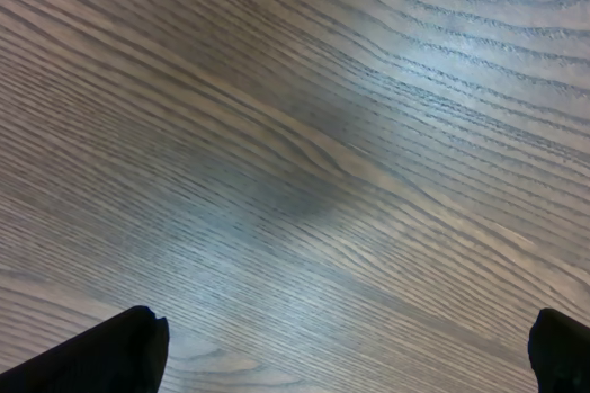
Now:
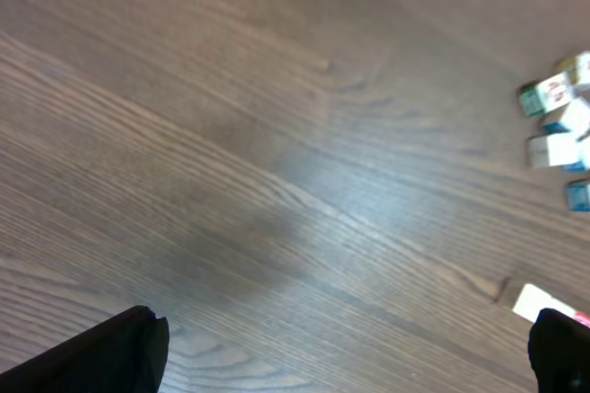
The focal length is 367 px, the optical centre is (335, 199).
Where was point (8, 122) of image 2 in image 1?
out of view
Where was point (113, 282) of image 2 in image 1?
[61, 269]
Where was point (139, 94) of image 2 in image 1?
out of view
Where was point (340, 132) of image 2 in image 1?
[421, 36]
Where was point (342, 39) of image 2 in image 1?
out of view
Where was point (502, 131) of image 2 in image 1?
out of view
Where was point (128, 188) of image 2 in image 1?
[50, 135]
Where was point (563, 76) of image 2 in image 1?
out of view
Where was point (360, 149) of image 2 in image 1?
[456, 72]
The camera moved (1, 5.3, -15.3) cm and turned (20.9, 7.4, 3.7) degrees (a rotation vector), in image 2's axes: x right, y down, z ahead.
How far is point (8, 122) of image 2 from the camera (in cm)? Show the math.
Same point in image 1: out of view, so can't triangulate
Estimated depth: about 30.5 cm
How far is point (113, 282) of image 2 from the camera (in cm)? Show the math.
Same point in image 1: (61, 269)
Lens distortion: small
Without the rotation = (61, 269) rotated by (-20.9, -7.4, -3.7) degrees = (-71, 474)
Parallax in y = 474 - 282 = 192 px
Pixels from centre = 474 - 199 = 275 px
Depth = (focal length * move down - pixels from centre * move ahead) / parallax = (367 * 5.3 - 275 * (-15.3)) / 192 = (1945.1 - (-4207.5)) / 192 = 6152.6 / 192 = 32.0 cm
